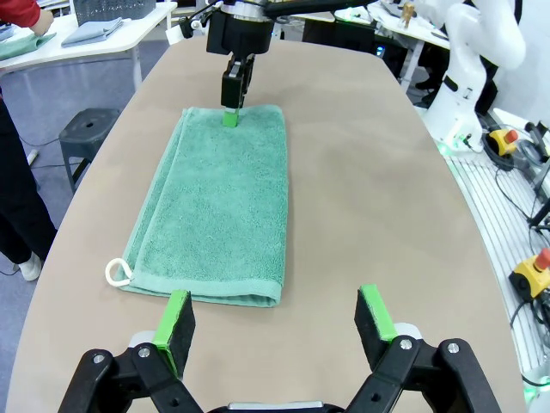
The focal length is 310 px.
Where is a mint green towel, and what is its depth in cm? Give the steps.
Position in the image: (219, 207)
Edges: (145, 198), (288, 207)
Size in pixels = sqrt((288 - 145)**2 + (207 - 198)**2) = 143 px
Physical size ~ 18.5 cm
Distance = focal length * physical size / size in pixels = 310 * 18.5 / 143 = 40.1 cm
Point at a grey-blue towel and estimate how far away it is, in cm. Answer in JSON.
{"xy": [90, 33], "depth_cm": 74.3}
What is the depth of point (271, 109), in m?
0.52
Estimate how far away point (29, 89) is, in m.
2.17
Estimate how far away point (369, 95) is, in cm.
63.9
